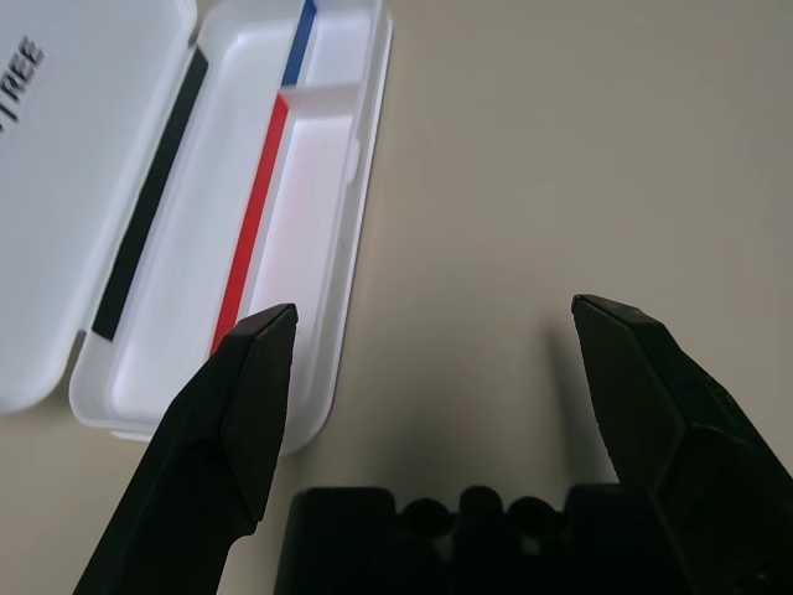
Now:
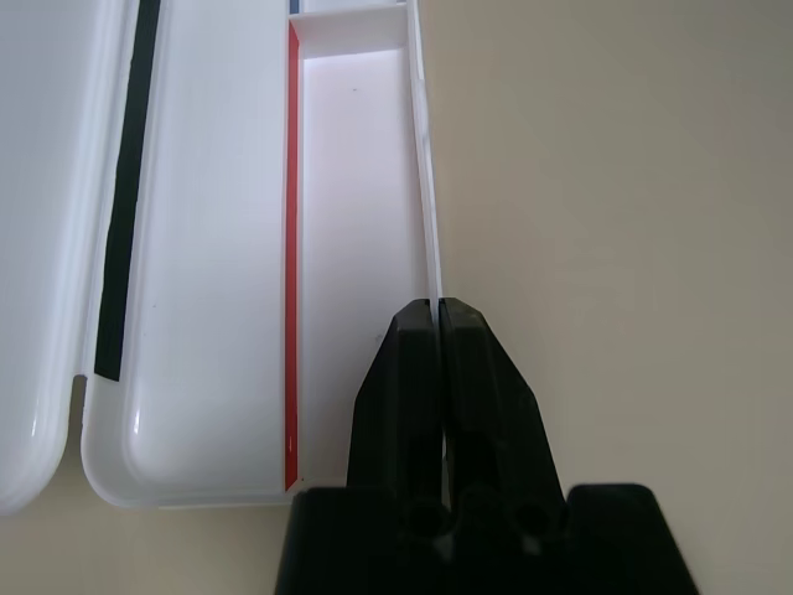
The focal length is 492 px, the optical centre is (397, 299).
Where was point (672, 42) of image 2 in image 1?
out of view
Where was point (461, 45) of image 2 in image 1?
[714, 143]
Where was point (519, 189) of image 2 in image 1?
[745, 287]
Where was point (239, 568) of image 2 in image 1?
hidden
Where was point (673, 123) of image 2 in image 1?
out of view
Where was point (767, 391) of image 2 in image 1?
out of view
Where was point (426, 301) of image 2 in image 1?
on the gripper
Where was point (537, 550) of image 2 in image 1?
on the gripper
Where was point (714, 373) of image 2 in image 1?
out of view
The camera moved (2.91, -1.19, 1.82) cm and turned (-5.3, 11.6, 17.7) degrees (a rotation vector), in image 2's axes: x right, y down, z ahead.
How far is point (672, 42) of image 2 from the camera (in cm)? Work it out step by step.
Same point in image 1: out of view, so can't triangulate
Estimated depth ≈ 14.4 cm
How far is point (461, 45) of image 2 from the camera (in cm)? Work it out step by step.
Same point in image 1: (714, 143)
Lens distortion: small
Without the rotation = (714, 143) rotated by (5.3, -11.6, -17.7) degrees = (535, 38)
Parallax in x = 535 - 461 = 74 px
Pixels from centre = 535 - 397 = 138 px
Depth = (focal length × move right - pixels from centre × move ahead) / parallax = (492 × 2.91 - 138 × 1.82) / 74 = (1431.72 - 251.16) / 74 = 1180.56 / 74 = 16.0 cm
